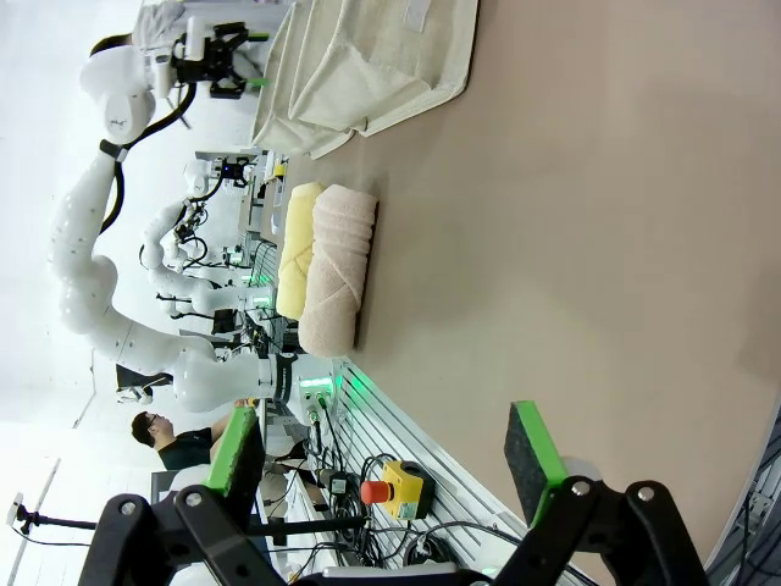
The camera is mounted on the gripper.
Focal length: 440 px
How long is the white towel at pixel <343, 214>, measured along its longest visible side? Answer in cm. 21.3
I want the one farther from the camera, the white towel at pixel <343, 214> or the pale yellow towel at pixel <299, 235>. pale yellow towel
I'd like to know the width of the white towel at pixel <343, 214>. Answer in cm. 6.9
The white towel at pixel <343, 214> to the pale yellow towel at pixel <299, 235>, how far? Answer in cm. 18.6
